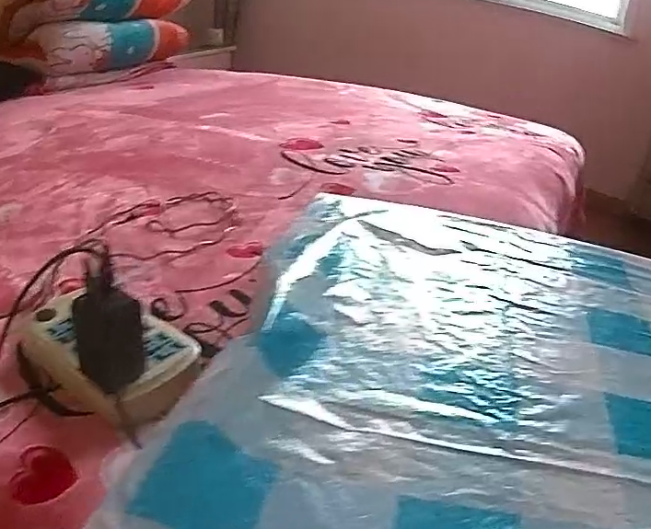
nearer the camera, point (631, 484) or point (299, 156): point (631, 484)
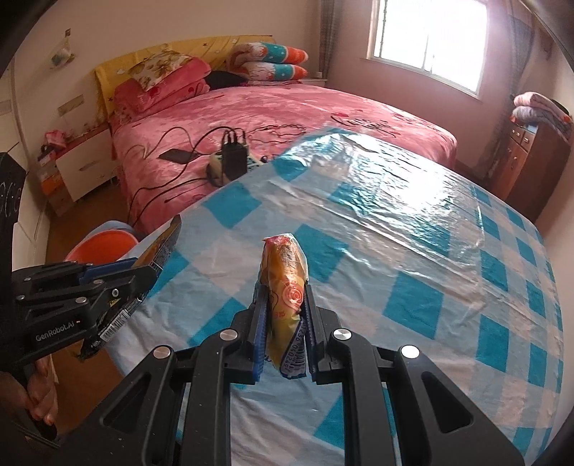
nearer the camera, point (404, 325) or point (473, 167): point (404, 325)
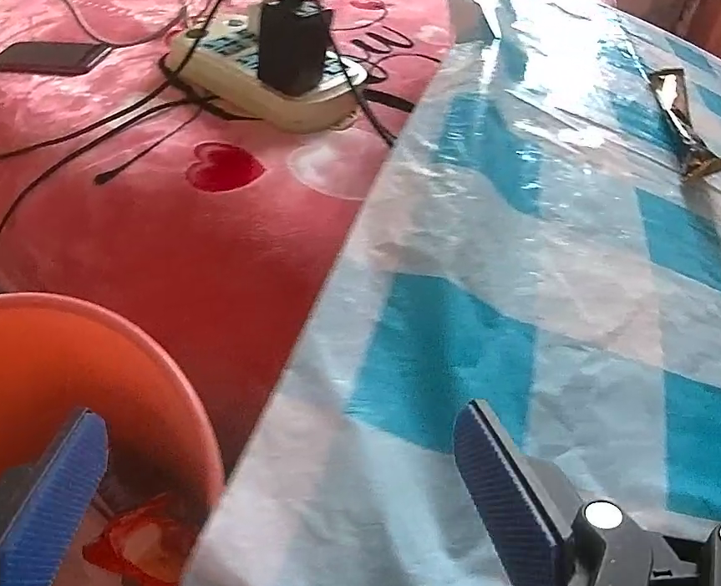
nearer the camera, point (570, 292) or point (137, 135): point (570, 292)
